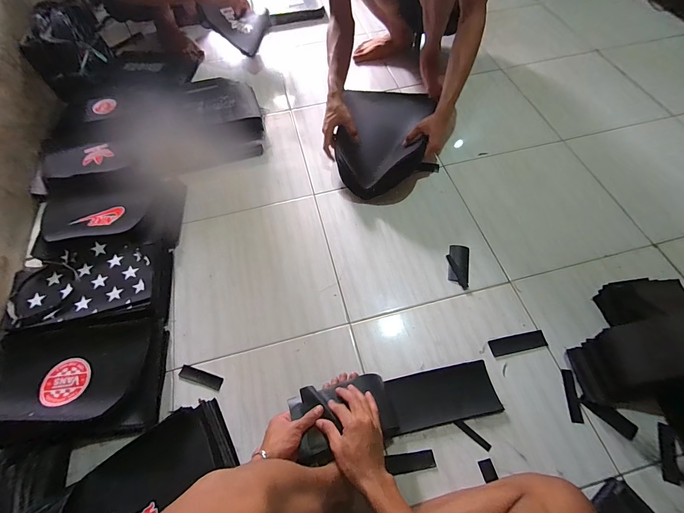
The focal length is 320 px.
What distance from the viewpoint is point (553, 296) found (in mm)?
753

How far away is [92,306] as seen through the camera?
0.725 m

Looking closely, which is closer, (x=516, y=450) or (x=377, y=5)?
(x=516, y=450)

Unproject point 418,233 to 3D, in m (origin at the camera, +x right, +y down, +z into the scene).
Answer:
(0.203, -0.062, 0.854)

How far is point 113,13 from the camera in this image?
1198mm

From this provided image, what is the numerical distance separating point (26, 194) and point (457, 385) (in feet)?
4.021

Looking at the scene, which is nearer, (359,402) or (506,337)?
(359,402)

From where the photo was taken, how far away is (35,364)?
66.5 cm

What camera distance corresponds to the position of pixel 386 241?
2.768ft

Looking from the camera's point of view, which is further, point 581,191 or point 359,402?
point 581,191

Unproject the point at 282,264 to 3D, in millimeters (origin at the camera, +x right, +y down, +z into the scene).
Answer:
(-153, 21, 823)

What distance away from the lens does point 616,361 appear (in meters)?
0.642

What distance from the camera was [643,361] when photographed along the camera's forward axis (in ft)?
2.060

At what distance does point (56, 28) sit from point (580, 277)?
1757 mm

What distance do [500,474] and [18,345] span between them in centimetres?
100.6

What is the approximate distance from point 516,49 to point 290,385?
1.500 m

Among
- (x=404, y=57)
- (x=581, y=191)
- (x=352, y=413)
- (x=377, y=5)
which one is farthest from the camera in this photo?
(x=404, y=57)

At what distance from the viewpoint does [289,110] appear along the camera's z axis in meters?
1.118

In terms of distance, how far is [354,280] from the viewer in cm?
79.5

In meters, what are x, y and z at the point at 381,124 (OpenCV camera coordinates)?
(0.120, -0.400, 0.969)

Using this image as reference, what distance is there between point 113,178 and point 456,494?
1094 mm

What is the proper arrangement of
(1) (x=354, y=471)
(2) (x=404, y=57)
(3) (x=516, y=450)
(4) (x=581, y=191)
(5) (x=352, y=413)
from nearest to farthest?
(1) (x=354, y=471) → (5) (x=352, y=413) → (3) (x=516, y=450) → (4) (x=581, y=191) → (2) (x=404, y=57)

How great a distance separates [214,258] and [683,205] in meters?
1.314
